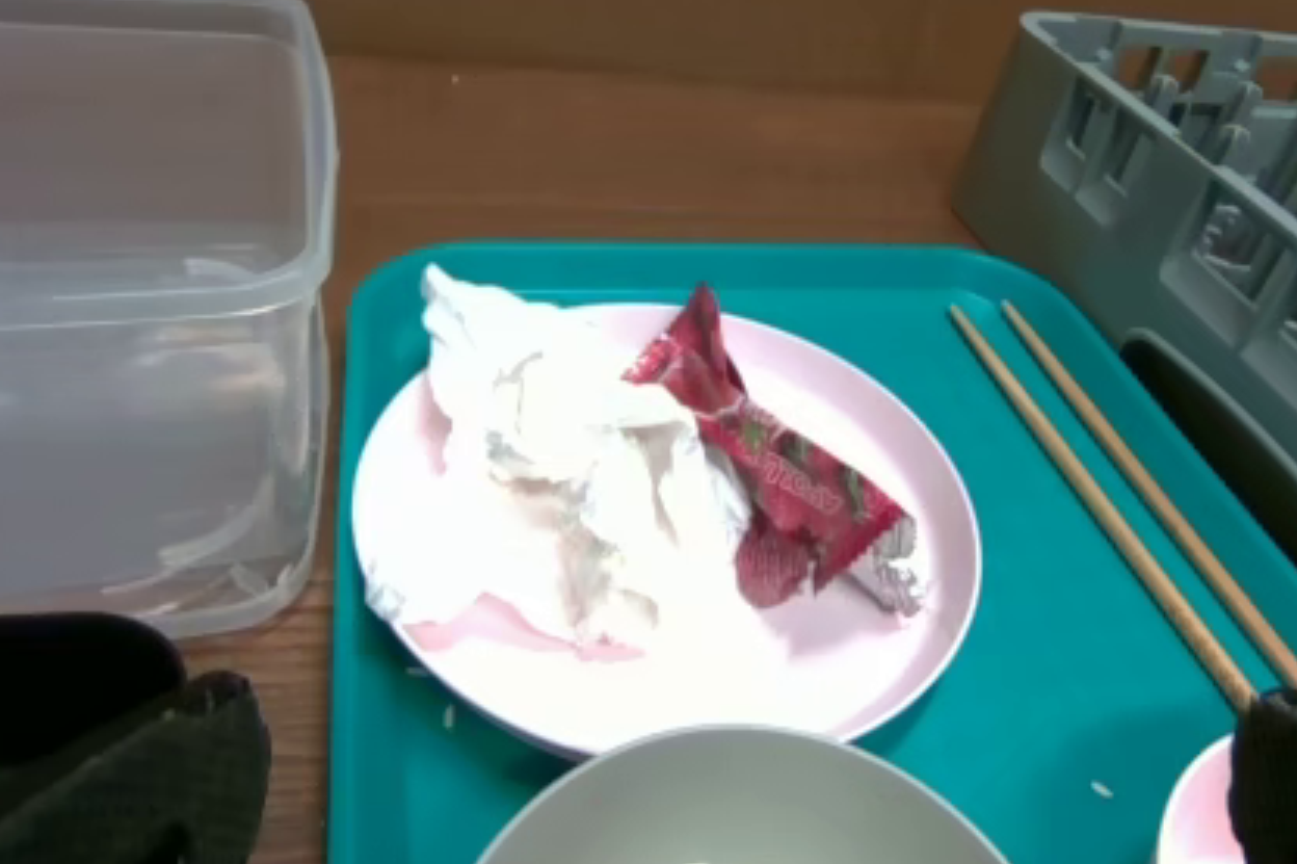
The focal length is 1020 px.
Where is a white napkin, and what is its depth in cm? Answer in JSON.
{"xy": [597, 513], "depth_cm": 28.2}
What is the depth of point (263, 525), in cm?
25.8
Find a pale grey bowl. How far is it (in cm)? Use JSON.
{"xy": [768, 803], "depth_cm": 21.9}
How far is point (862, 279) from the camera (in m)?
0.451
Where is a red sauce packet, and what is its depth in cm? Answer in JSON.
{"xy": [824, 513], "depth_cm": 28.4}
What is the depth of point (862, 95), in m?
0.647
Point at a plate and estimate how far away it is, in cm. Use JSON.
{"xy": [818, 669], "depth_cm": 28.1}
